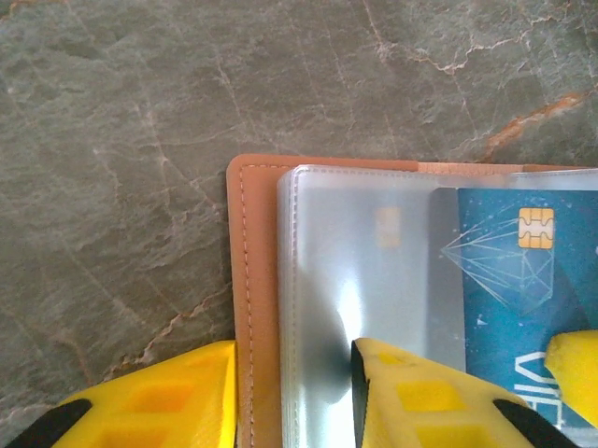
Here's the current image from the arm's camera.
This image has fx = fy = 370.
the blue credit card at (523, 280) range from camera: 10.0 cm
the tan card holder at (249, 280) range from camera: 9.3 cm
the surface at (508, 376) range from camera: 10.0 cm
